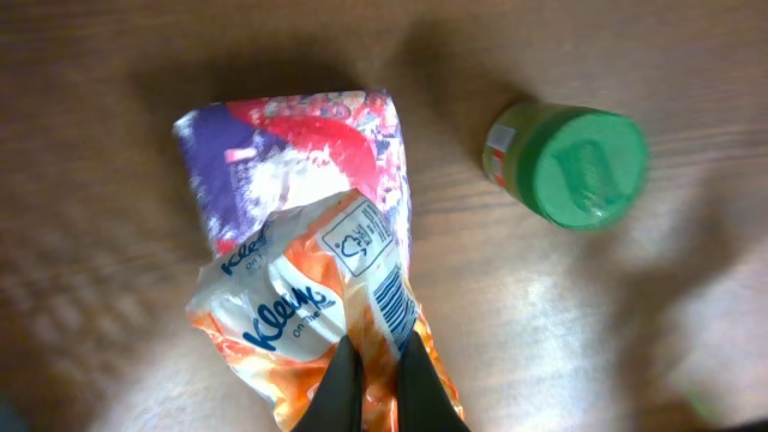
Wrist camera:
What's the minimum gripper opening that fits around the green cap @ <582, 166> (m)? 0.07 metres
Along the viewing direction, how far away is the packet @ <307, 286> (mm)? 89 millimetres
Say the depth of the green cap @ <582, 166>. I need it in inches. 8 inches
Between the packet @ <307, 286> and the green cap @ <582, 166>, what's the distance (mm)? 178 millimetres
